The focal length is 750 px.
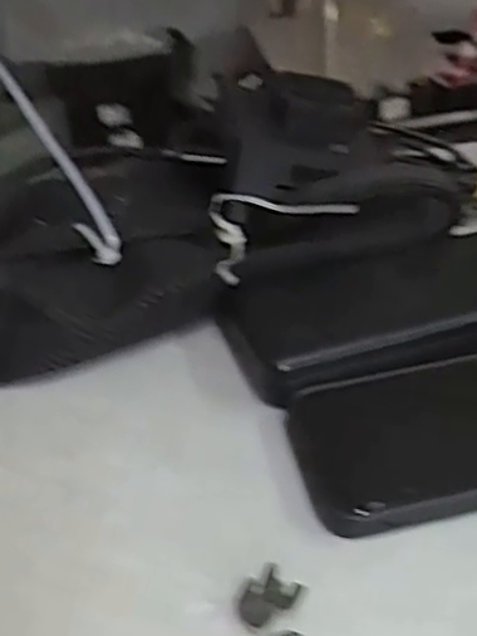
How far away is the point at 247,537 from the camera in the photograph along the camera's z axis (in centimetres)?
26.5

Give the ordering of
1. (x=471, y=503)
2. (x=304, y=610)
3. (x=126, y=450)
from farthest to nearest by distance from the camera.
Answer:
1. (x=126, y=450)
2. (x=471, y=503)
3. (x=304, y=610)

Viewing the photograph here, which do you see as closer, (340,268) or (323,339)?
(323,339)

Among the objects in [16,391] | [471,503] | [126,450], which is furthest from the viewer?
[16,391]

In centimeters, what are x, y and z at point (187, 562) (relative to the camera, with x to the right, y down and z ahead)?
(-1.8, 8.6, 25.7)

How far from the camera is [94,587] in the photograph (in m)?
0.256

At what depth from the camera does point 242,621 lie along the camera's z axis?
234 mm

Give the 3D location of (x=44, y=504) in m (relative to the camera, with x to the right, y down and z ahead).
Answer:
(-0.075, 0.072, 0.288)

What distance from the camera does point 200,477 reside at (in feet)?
0.963

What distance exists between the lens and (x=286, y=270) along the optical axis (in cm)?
36.6

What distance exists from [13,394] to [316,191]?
17.5 cm

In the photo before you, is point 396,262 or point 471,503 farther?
point 396,262

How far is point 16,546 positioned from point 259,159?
0.720ft

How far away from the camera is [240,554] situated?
0.257m

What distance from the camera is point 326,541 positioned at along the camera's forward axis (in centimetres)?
25.9

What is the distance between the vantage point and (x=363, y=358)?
320 mm

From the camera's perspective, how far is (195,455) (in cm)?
30.5

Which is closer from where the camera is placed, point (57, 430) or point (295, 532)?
point (295, 532)

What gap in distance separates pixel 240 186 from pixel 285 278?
59 millimetres

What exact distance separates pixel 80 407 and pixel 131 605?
0.356 feet

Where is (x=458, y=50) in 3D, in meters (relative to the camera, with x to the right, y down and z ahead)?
(0.724, -0.866, 2.527)

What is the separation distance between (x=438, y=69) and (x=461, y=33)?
0.333 metres

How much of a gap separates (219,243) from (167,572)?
19.3 cm
